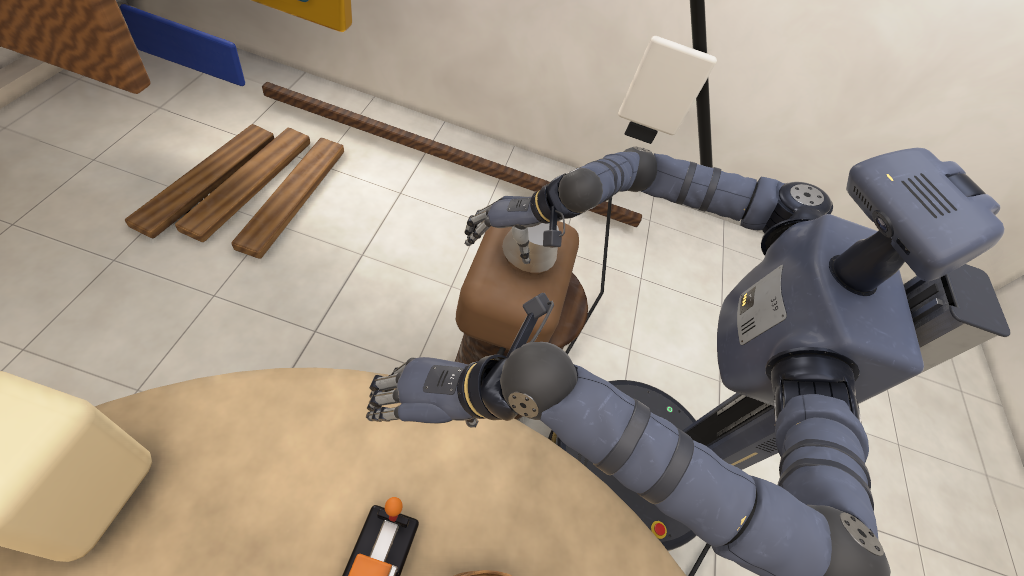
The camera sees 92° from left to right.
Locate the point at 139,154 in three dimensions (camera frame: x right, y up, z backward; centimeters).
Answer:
(-161.8, 58.0, -217.5)

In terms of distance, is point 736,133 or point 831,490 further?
point 736,133

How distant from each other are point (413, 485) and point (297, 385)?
303 millimetres

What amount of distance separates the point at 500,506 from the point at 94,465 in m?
0.634

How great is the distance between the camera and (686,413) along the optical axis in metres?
1.699

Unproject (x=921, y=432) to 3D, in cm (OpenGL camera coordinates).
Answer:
(177.8, -62.7, -217.4)

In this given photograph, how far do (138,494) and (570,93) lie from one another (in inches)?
86.45

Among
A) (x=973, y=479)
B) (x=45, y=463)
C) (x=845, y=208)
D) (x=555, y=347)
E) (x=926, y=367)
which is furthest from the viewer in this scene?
(x=845, y=208)

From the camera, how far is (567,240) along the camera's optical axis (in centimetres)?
130.3

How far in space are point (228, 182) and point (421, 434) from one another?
66.90 inches

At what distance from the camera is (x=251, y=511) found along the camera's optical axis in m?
0.854

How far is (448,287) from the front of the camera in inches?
82.95

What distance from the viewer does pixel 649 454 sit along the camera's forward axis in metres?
0.431

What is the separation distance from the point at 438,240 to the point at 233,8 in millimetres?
1635

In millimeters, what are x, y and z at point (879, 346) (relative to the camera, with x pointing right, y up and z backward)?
(535, -85, -729)

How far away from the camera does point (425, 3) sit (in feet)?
7.348

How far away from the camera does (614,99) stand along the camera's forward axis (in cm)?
234.6

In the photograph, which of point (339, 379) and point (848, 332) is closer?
point (848, 332)

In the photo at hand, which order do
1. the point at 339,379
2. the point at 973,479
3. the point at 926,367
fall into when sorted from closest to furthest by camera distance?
the point at 926,367 < the point at 339,379 < the point at 973,479

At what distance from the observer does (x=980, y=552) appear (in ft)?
6.272

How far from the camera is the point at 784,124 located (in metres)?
2.220

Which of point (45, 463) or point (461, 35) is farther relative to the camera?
point (461, 35)

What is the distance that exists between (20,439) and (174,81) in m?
2.439
